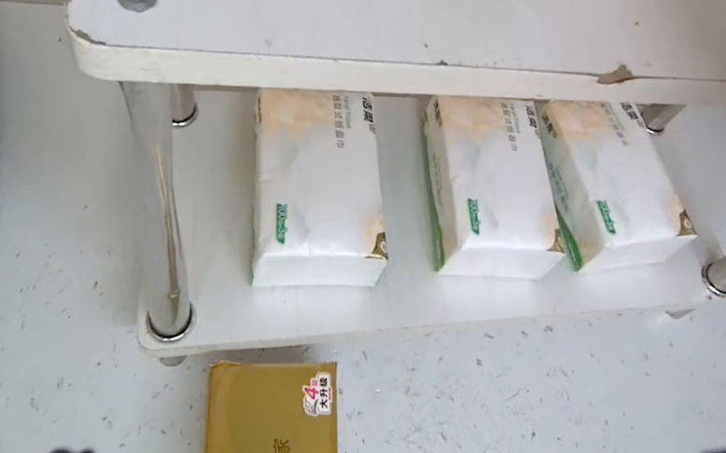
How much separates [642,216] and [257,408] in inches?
12.45

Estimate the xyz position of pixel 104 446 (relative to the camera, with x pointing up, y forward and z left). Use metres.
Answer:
(-0.135, 0.462, 0.173)

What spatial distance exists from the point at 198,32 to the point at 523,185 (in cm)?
33.8

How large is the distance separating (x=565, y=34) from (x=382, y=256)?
23.2 cm

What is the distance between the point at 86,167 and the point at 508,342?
1.266ft

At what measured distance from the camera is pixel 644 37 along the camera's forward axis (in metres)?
0.236

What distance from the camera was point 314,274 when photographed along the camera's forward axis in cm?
44.8

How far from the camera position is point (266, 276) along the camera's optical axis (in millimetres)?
442

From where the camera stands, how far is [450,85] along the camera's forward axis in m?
0.215

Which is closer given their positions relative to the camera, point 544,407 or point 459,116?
point 459,116

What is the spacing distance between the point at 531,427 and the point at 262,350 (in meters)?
0.225

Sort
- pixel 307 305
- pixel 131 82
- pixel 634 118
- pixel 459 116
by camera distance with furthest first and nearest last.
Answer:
pixel 634 118 → pixel 459 116 → pixel 307 305 → pixel 131 82

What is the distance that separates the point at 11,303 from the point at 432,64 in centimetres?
40.6

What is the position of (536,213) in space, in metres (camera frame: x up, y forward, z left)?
(0.011, 0.470, -0.133)

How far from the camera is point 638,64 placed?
0.229 metres

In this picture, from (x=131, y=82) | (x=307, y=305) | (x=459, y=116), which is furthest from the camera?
(x=459, y=116)

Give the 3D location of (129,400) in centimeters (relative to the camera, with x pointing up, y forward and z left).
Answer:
(-11.1, 47.7, 16.4)

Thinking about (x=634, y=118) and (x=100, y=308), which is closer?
(x=100, y=308)

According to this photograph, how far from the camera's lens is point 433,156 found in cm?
50.8

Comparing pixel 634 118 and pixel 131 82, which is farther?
pixel 634 118

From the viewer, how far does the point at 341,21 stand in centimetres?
20.4

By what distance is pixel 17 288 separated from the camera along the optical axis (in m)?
0.490

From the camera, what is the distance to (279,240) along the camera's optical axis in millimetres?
417
